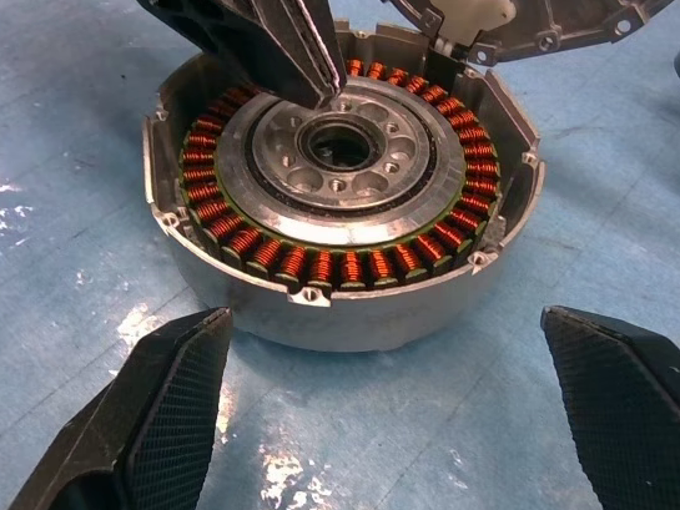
[request] From the camera, how far is pixel 49,256? (Unit: centimetres)
[reply] Approximately 13.6cm.
[request] Pixel 559,190 farther than the motor housing at 338,248 by? (Unit: centimetres)
[reply] It's 5.2cm farther away.
[request] Estimate the distance that separates the motor housing at 338,248 and pixel 559,190. (Unit: centimetres)
[reply] Estimated: 9.2cm.
[request] What's the distance to pixel 60,102 from the camera position? (Unit: centimetres)
[reply] It's roughly 17.1cm from the lens.
[request] I'd like the distance from the camera to pixel 513,439. (Unit: centimetres)
[reply] Approximately 11.4cm.
[request] What is the true 3D distance from pixel 513,439 to pixel 190,91? (Unit: centimetres)
[reply] Around 12.1cm.
[request] Depth estimate for pixel 190,91, please. (Unit: centimetres)
[reply] That's 13.4cm.
[request] Need depth of pixel 112,402 from the camera. (Unit: centimetres)
[reply] Somewhere near 6.5cm.
